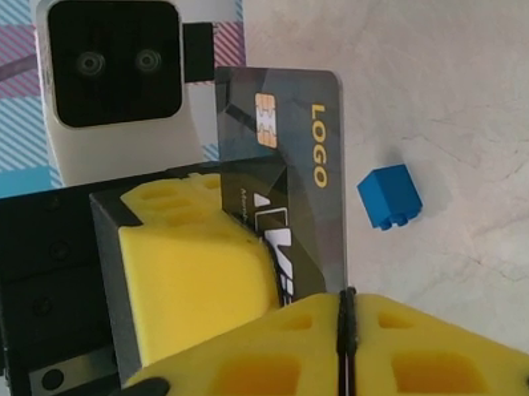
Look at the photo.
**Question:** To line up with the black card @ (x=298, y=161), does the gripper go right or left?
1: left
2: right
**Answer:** 1

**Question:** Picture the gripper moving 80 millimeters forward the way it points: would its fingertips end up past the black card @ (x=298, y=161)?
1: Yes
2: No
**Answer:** 1

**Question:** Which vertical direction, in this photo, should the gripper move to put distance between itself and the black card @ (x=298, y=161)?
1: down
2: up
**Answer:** 1

